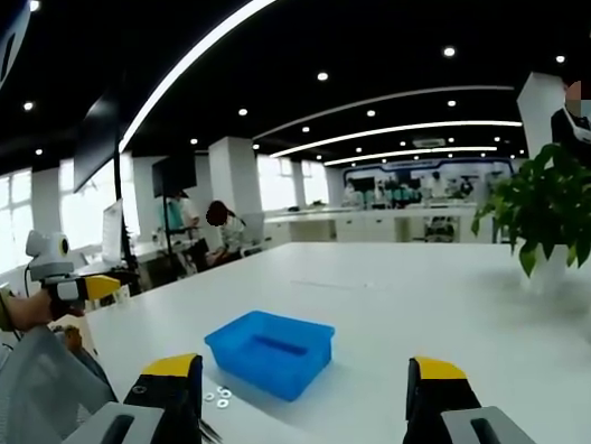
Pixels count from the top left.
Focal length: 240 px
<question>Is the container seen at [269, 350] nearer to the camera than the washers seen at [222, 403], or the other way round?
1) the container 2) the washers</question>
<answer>2</answer>
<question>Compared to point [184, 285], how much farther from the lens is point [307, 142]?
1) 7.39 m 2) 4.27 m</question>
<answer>2</answer>
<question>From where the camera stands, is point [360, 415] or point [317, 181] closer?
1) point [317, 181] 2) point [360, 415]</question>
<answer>2</answer>
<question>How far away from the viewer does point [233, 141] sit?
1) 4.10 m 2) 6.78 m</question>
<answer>1</answer>
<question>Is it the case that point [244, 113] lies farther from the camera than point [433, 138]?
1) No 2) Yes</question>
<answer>1</answer>
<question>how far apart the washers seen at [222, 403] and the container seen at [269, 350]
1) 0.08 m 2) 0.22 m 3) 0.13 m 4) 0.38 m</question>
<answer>3</answer>
